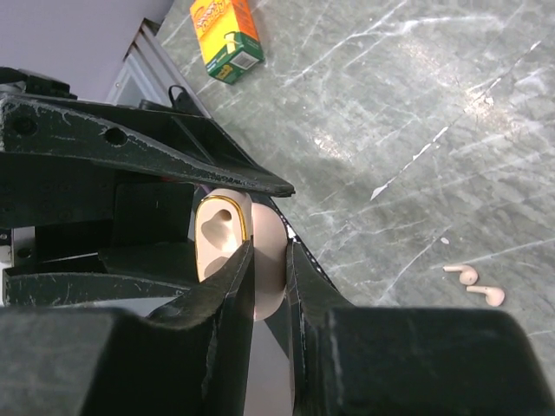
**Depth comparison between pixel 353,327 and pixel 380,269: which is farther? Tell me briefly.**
Pixel 380,269 is more distant.

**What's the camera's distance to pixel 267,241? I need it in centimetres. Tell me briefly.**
13.6 cm from the camera.

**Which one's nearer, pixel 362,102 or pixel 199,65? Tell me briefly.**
Pixel 362,102 sits closer.

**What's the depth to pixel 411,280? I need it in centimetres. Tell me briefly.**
Roughly 36.5 cm from the viewpoint.

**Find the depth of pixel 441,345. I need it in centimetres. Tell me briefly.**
It's 3.1 cm away.

